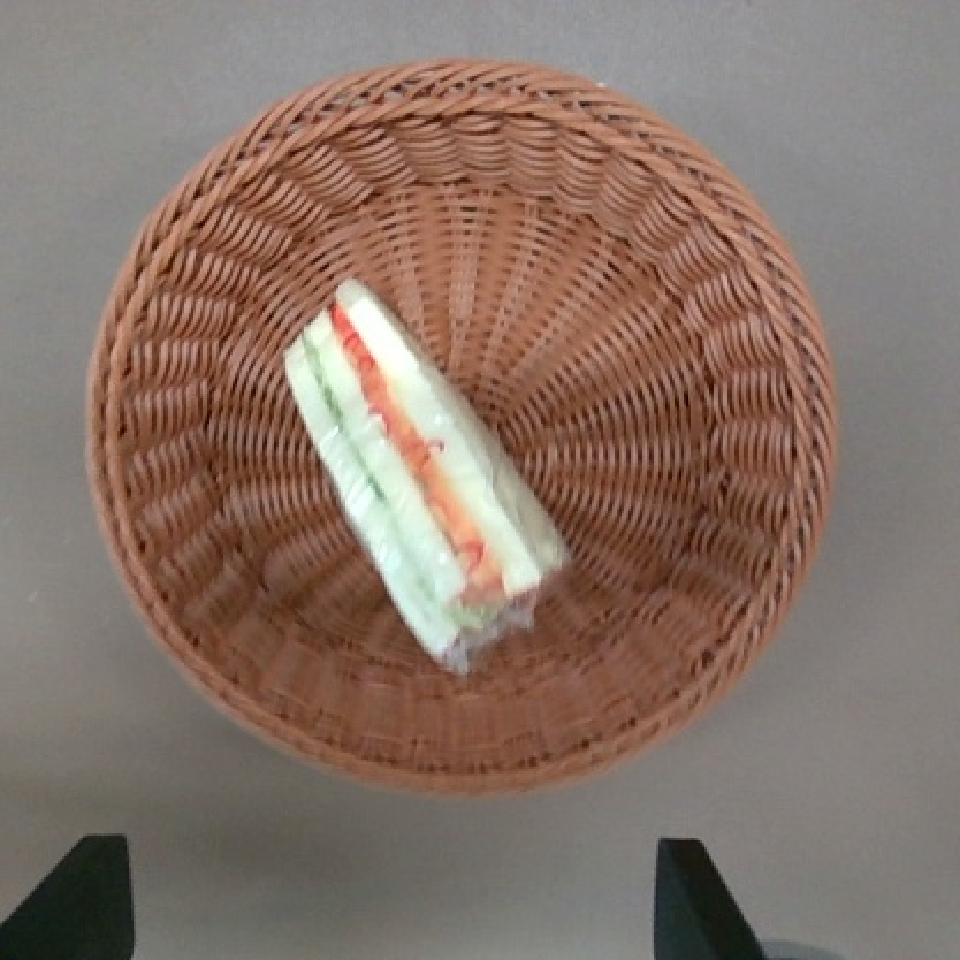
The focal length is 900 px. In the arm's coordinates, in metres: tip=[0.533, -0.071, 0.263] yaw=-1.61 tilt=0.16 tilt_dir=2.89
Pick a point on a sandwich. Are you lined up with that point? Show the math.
Sandwich: pixel (420, 498)
Where the gripper would land: (440, 592)
Error right in the picture ≈ -0.008 m
Error up in the picture ≈ 0.026 m
Picture right, in the arm's axes = (cos(yaw), sin(yaw)) = (cos(-1.61), sin(-1.61)) = (-0.039, -0.999)
Picture up, in the arm's axes = (-sin(yaw), cos(yaw)) = (0.999, -0.039)
Move = error right × picture right + error up × picture up = -0.008 × (-0.039, -0.999) + 0.026 × (0.999, -0.039) = (0.026, 0.007) m
New position = tip + move = (0.533, -0.071) + (0.026, 0.007) = (0.559, -0.064) m
Length of the move = √(0.026² + 0.007²) = 0.027 m
Lined up (within 0.02 m)? 0.027 ≥ 0.02, so no
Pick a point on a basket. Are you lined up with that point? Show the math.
Basket: pixel (691, 302)
Where the gripper would land: (440, 592)
Error right in the picture ≈ 0.098 m
Error up in the picture ≈ 0.087 m
Picture right, in the arm's axes = (cos(yaw), sin(yaw)) = (cos(-1.61), sin(-1.61)) = (-0.039, -0.999)
Picture up, in the arm's axes = (-sin(yaw), cos(yaw)) = (0.999, -0.039)
Move = error right × picture right + error up × picture up = 0.098 × (-0.039, -0.999) + 0.087 × (0.999, -0.039) = (0.083, -0.101) m
New position = tip + move = (0.533, -0.071) + (0.083, -0.101) = (0.616, -0.172) m
Length of the move = √(0.083² + (-0.101)²) = 0.131 m
Lined up (within 0.02 m)? 0.131 ≥ 0.02, so no
